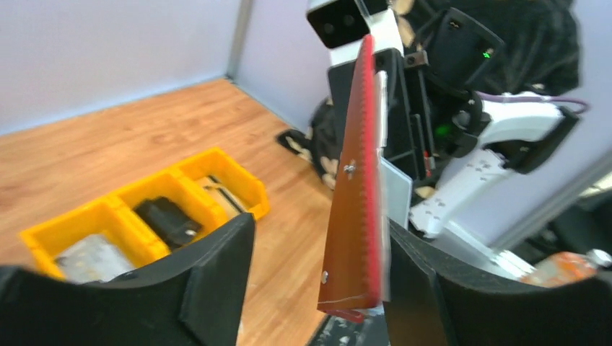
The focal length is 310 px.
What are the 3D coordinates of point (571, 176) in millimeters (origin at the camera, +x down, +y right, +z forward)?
(0, 610, 721)

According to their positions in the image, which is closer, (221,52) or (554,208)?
(554,208)

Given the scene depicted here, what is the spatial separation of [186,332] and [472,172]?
581 millimetres

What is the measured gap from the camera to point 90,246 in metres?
0.495

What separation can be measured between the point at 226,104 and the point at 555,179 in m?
0.897

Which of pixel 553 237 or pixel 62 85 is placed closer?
pixel 62 85

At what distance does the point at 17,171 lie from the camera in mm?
566

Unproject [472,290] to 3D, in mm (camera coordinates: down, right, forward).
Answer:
(19, 26, 50)

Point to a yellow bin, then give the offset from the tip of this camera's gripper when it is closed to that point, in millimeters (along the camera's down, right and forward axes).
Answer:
(238, 184), offset (-1, -159, 532)

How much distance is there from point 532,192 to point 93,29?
1.086 m

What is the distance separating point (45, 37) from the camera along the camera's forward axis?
1.932 feet

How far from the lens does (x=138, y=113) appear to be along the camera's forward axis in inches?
30.92

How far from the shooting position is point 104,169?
0.632 m

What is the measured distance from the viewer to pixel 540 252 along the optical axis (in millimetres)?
2246

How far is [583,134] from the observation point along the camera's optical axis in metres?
0.678

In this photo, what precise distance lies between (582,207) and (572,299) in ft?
9.921

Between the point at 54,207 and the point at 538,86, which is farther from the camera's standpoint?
the point at 538,86

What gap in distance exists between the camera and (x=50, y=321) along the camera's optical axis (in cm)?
3.7
